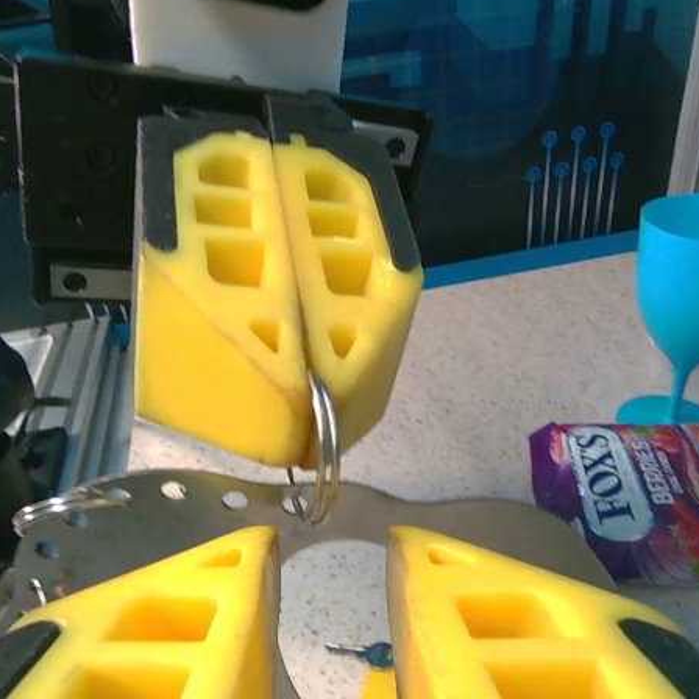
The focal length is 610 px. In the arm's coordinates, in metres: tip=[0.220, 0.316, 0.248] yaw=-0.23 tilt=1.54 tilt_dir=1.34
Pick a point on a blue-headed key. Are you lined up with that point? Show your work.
Blue-headed key: pixel (369, 656)
Where the gripper would land, going straight down: (332, 557)
Error right in the image ≈ 0.002 m
Error up in the image ≈ 0.137 m, after correcting for the viewing angle (in raw pixels, the point is below the landing spot)
Image right, in the arm's axes = (cos(yaw), sin(yaw)) = (cos(-0.23), sin(-0.23)) = (0.974, -0.228)
Image up, in the arm's axes = (-sin(yaw), cos(yaw)) = (0.228, 0.974)
Move = error right × image right + error up × image up = 0.002 × (0.974, -0.228) + 0.137 × (0.228, 0.974) = (0.033, 0.133) m
Target = tip + move = (0.220, 0.316) + (0.033, 0.133) = (0.253, 0.449) m
Length of the move = √(0.033² + 0.133²) = 0.137 m
Lined up (within 0.02 m)? 0.137 ≥ 0.02, so no
